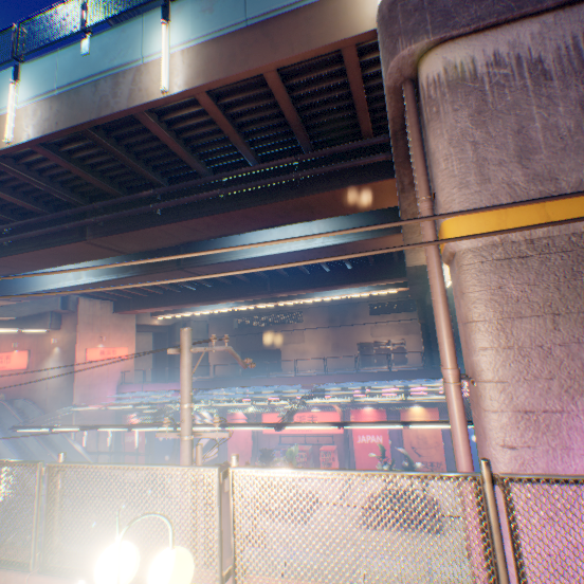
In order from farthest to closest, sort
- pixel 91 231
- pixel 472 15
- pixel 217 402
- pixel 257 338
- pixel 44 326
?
pixel 257 338 → pixel 44 326 → pixel 217 402 → pixel 91 231 → pixel 472 15

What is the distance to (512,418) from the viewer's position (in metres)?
4.22

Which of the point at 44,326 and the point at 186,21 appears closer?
the point at 186,21

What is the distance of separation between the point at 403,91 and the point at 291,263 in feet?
14.7

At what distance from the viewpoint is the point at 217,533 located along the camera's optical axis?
3601 mm

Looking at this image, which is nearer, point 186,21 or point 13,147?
point 186,21

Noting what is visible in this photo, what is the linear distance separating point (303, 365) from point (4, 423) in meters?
31.6

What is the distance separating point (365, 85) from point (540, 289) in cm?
637

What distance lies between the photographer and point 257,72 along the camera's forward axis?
722 centimetres

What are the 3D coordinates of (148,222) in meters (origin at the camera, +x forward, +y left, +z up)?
(12.01, 4.97, 2.44)

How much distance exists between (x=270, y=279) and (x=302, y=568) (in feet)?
61.4

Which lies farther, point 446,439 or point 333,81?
point 446,439

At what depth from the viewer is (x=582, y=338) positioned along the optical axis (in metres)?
4.05

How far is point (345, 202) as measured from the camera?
10.7 meters

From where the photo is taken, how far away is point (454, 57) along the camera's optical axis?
4.95m

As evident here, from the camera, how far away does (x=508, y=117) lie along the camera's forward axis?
458 centimetres

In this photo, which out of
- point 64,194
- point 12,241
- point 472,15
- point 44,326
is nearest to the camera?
point 472,15

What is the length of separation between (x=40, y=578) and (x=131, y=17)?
92.3ft

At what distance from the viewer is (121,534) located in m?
2.33

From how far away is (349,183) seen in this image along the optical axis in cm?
969

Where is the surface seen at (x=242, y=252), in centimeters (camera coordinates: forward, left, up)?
(1682, 239, 199)

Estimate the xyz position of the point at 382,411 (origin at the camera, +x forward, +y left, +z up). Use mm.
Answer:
(24743, -6654, -8641)

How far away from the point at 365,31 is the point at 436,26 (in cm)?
182
